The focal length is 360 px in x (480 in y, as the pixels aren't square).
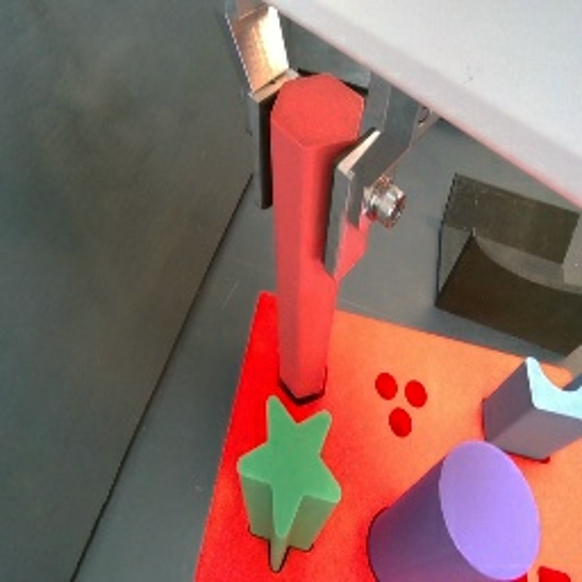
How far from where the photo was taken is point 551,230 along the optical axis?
0.35 metres

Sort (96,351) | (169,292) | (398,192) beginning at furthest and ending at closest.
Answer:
1. (169,292)
2. (96,351)
3. (398,192)

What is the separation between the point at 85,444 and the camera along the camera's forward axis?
236 mm

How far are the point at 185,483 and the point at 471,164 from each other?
0.40m

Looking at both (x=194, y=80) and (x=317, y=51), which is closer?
(x=194, y=80)

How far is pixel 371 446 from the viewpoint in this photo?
0.729 ft

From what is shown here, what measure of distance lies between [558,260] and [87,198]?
16.74 inches

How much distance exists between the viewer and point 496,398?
220 mm

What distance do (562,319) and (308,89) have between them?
0.935 feet

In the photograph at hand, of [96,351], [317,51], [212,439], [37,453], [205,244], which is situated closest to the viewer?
[37,453]

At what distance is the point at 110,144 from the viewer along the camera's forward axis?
0.27 metres

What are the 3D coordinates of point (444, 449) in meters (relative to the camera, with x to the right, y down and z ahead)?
(0.101, 0.074, 0.223)

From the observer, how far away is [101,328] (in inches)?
9.90

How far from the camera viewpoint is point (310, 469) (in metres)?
0.12

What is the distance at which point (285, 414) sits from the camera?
12.6 centimetres

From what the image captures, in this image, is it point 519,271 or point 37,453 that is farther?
point 519,271

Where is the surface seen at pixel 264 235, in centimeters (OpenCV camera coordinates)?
(-1.9, -4.4, 35.8)

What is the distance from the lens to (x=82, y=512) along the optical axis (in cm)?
23.0

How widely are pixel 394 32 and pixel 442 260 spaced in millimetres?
305

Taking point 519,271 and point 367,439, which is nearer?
point 367,439

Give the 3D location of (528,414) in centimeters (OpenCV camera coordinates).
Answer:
(13.2, 4.9, 19.1)

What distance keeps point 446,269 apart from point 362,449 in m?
0.18

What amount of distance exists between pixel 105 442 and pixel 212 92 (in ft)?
0.85
